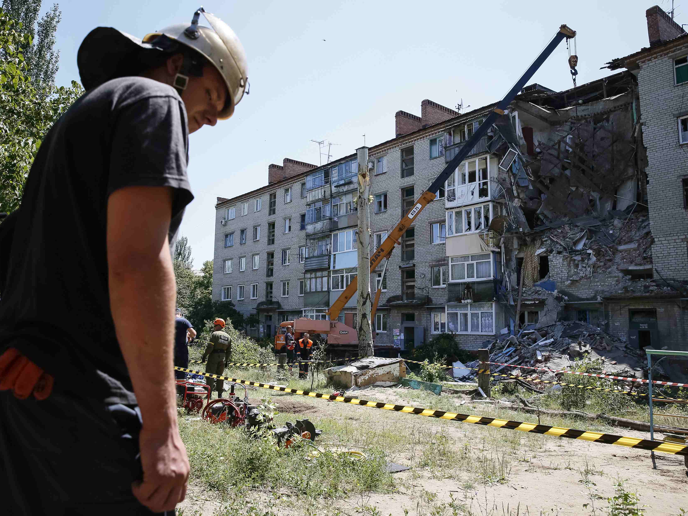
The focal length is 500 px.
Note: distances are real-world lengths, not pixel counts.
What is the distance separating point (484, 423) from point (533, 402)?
8991 millimetres

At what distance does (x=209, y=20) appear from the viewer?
68.4 inches

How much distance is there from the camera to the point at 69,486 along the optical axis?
1189mm

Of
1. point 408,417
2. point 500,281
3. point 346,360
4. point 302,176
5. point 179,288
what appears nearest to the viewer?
point 408,417

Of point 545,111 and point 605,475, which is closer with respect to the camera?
point 605,475

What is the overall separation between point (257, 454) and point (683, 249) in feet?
73.2

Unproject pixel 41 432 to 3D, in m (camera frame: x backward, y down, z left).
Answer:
(-1.21, 0.43, 0.74)

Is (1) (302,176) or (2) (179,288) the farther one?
(2) (179,288)

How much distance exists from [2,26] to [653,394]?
672 inches

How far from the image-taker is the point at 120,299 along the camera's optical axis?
1.16 meters

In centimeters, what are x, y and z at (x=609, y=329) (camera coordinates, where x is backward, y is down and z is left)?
(-2277, 328, -1212)

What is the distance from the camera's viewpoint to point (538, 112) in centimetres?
2812

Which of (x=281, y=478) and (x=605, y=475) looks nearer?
(x=281, y=478)

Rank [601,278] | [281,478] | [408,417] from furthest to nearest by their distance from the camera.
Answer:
[601,278] → [408,417] → [281,478]

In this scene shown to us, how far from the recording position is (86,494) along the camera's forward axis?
1.19m

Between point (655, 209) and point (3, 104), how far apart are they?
24500mm

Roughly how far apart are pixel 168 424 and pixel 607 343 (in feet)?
75.4

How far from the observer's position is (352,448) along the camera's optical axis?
289 inches

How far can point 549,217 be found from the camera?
27.1 metres

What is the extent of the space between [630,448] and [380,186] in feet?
93.2

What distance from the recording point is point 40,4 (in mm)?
20815

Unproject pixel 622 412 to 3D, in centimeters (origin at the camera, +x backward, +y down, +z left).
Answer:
(-1179, 365, -659)

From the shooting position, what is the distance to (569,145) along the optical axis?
2685 centimetres
